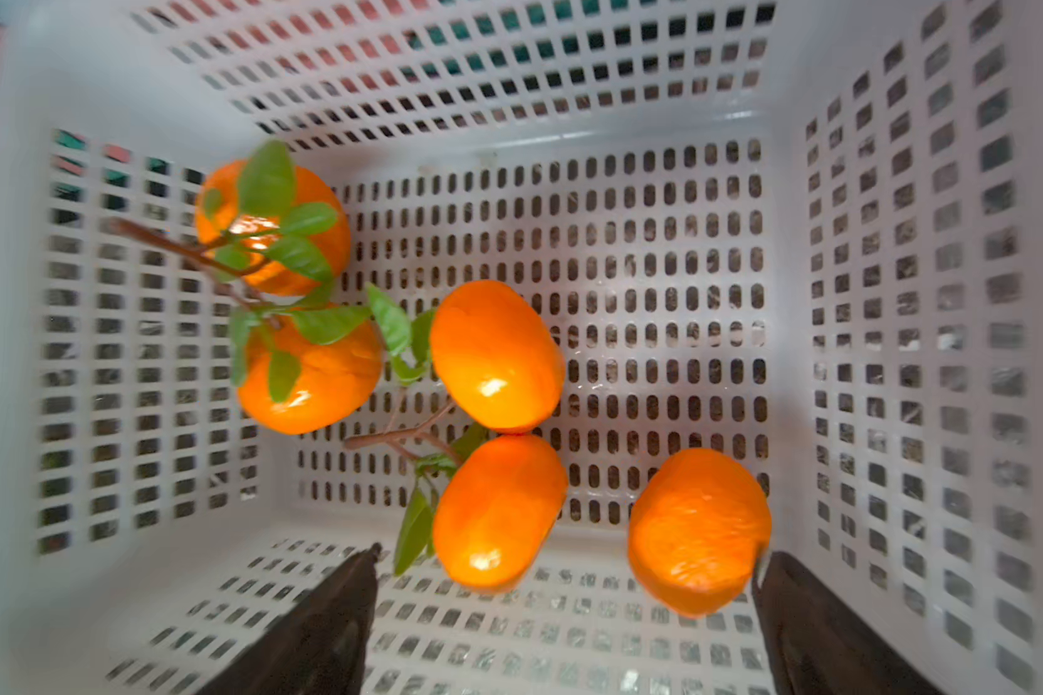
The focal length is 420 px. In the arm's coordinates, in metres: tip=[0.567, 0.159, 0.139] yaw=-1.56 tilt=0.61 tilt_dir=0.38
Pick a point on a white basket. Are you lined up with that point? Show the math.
White basket: at (556, 45)
Where the gripper would land, going straight down: (624, 471)
Error right in the picture ≈ -0.019 m
Error up in the picture ≈ 0.167 m
Picture right, in the arm's axes = (cos(yaw), sin(yaw)) = (cos(-1.56), sin(-1.56)) = (0.011, -1.000)
Picture up, in the arm's axes = (-sin(yaw), cos(yaw)) = (1.000, 0.011)
Move = error right · picture right + error up · picture up = -0.019 · (0.011, -1.000) + 0.167 · (1.000, 0.011) = (0.167, 0.021) m
Goal = tip + move = (0.567, 0.159) + (0.167, 0.021) = (0.734, 0.180) m
Distance to move = √(0.167² + 0.021²) = 0.168 m
Lined up (within 0.02 m)? 0.168 ≥ 0.02, so no
